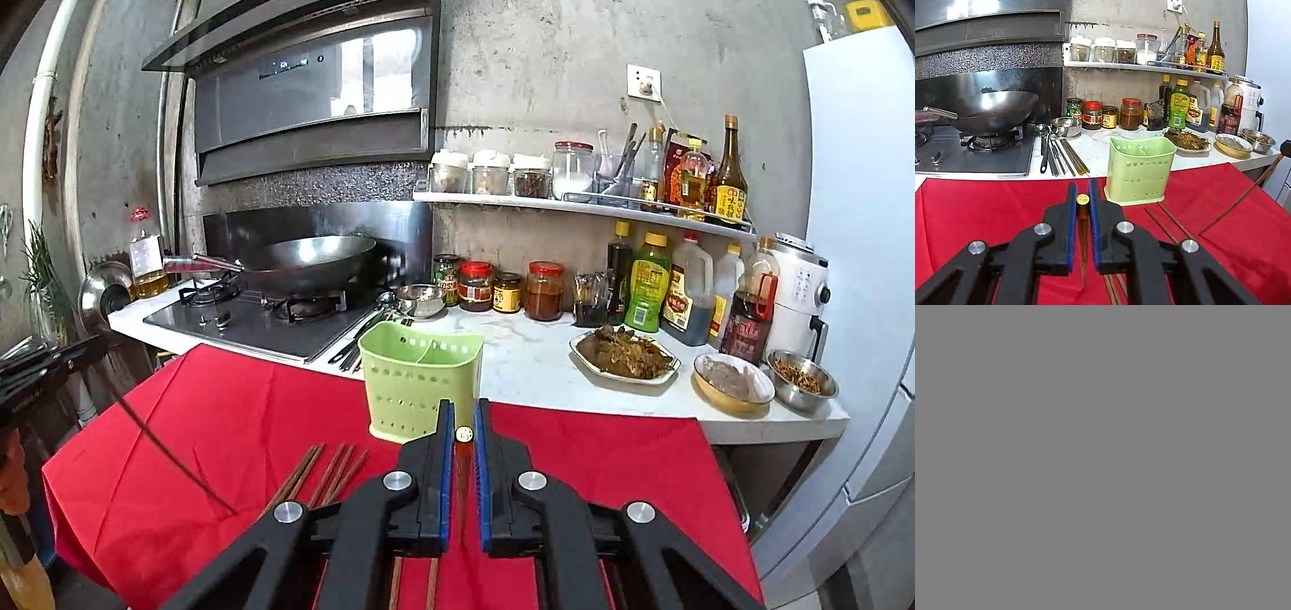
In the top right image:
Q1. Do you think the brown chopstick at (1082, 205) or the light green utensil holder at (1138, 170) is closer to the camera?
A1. the brown chopstick

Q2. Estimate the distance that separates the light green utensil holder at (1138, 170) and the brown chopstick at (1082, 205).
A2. 13.0 inches

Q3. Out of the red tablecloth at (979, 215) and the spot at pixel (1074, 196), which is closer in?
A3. the spot at pixel (1074, 196)

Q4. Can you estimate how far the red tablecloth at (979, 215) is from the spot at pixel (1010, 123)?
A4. 12.3 inches

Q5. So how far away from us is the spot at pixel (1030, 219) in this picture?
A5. 15.6 inches

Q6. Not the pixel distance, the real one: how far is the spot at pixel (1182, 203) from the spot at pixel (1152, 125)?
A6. 20.6 inches

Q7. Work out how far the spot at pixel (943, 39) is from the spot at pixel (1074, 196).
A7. 37.1 inches

